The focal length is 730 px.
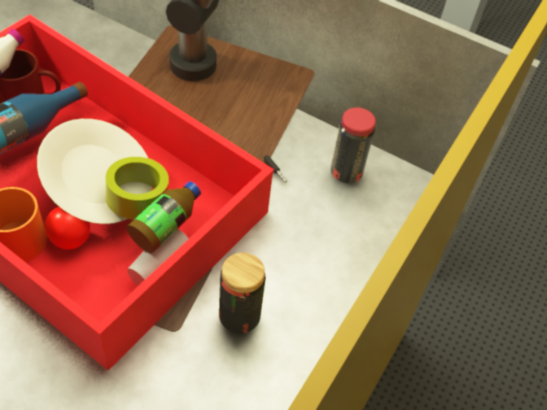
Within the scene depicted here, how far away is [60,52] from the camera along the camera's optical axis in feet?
4.60

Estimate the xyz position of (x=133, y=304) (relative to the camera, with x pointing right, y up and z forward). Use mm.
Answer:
(-203, -144, 1049)

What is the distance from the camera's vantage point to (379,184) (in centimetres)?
137.6

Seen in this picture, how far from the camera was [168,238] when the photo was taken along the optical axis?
3.874 feet

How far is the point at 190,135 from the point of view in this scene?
1.29 meters

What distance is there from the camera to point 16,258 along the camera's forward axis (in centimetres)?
107.5

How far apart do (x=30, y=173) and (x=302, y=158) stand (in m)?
0.51

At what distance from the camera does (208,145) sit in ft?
4.18

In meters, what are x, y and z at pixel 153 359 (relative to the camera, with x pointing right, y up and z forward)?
(-0.186, -0.240, 1.122)

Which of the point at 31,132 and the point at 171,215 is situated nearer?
the point at 171,215

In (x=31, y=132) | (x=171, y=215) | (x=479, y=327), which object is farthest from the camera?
(x=479, y=327)

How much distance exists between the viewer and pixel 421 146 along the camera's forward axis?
1675 millimetres

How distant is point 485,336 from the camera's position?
1.88 metres

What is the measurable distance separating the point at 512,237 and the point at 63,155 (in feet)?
4.45

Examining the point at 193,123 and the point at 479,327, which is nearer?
the point at 193,123

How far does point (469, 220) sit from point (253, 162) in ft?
3.53

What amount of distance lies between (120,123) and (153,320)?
0.45m
